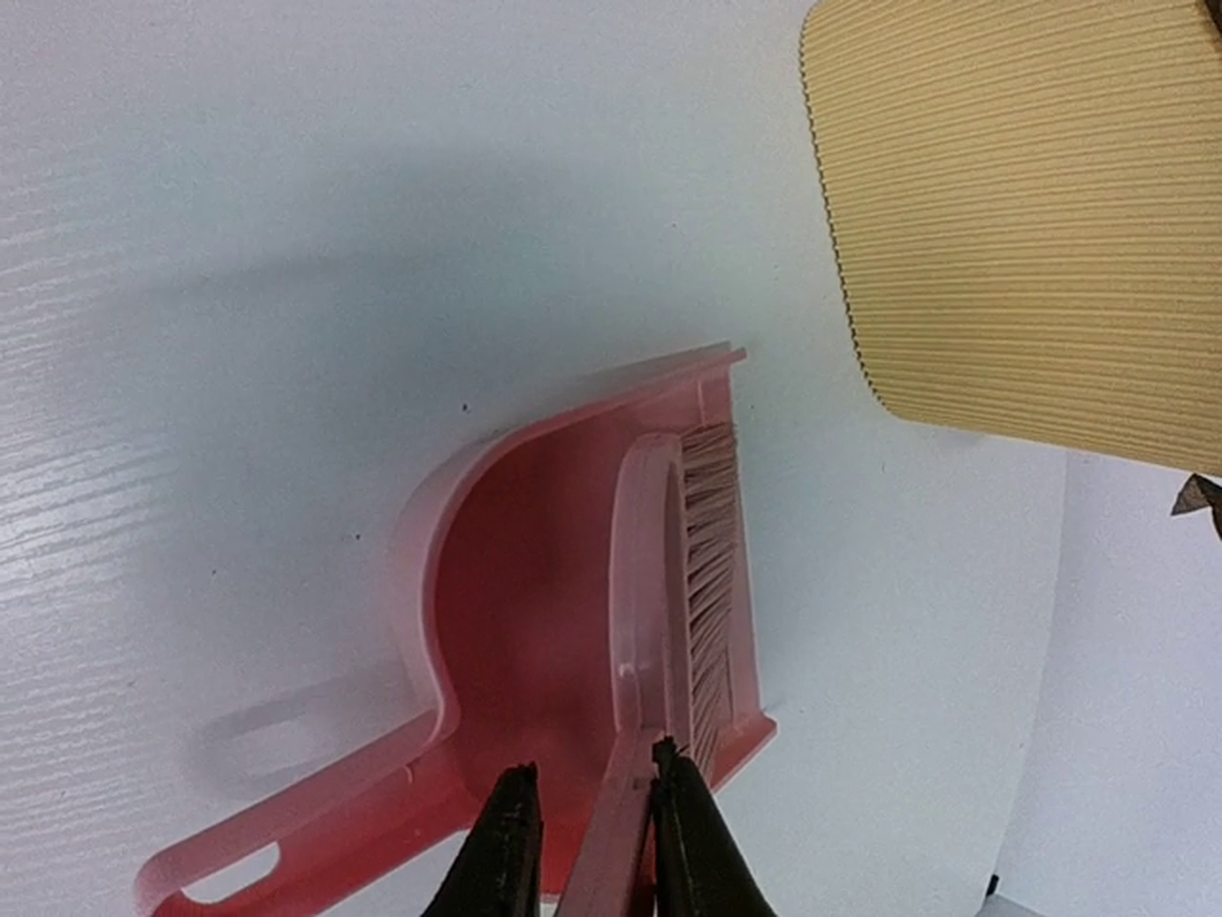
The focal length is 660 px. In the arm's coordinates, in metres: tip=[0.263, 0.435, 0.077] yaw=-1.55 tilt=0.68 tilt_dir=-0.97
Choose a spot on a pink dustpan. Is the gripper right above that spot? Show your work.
Pink dustpan: at (503, 543)
Spot straight below the gripper: (426, 645)
Offset right in the picture ≈ 0.023 m
Offset up in the picture ≈ 0.023 m
Picture right, in the arm's axes = (cos(yaw), sin(yaw)) = (cos(-1.55), sin(-1.55)) = (0.021, -1.000)
Picture up, in the arm's axes = (-sin(yaw), cos(yaw)) = (1.000, 0.021)
Move = offset right · picture right + offset up · picture up = 0.023 · (0.021, -1.000) + 0.023 · (1.000, 0.021) = (0.023, -0.023) m
Goal = tip + move = (0.263, 0.435) + (0.023, -0.023) = (0.286, 0.412) m
Length of the move = √(0.023² + (-0.023)²) = 0.033 m
Lined up (within 0.02 m)? 0.033 ≥ 0.02, so no
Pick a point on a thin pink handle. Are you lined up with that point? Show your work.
Thin pink handle: at (384, 803)
Spot straight below the gripper: (426, 645)
Offset right in the picture ≈ -0.017 m
Offset up in the picture ≈ -0.043 m
Picture right, in the arm's axes = (cos(yaw), sin(yaw)) = (cos(-1.55), sin(-1.55)) = (0.021, -1.000)
Picture up, in the arm's axes = (-sin(yaw), cos(yaw)) = (1.000, 0.021)
Move = offset right · picture right + offset up · picture up = -0.017 · (0.021, -1.000) + (-0.043) · (1.000, 0.021) = (-0.043, 0.016) m
Goal = tip + move = (0.263, 0.435) + (-0.043, 0.016) = (0.220, 0.451) m
Length of the move = √((-0.043)² + 0.016²) = 0.046 m
Lined up (within 0.02 m)? 0.046 ≥ 0.02, so no
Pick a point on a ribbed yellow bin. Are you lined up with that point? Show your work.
Ribbed yellow bin: at (1020, 153)
Spot straight below the gripper: (426, 645)
Offset right in the picture ≈ 0.153 m
Offset up in the picture ≈ 0.135 m
Picture right, in the arm's axes = (cos(yaw), sin(yaw)) = (cos(-1.55), sin(-1.55)) = (0.021, -1.000)
Picture up, in the arm's axes = (-sin(yaw), cos(yaw)) = (1.000, 0.021)
Move = offset right · picture right + offset up · picture up = 0.153 · (0.021, -1.000) + 0.135 · (1.000, 0.021) = (0.138, -0.150) m
Goal = tip + move = (0.263, 0.435) + (0.138, -0.150) = (0.401, 0.285) m
Length of the move = √(0.138² + (-0.150)²) = 0.204 m
Lined up (within 0.02 m)? 0.204 ≥ 0.02, so no
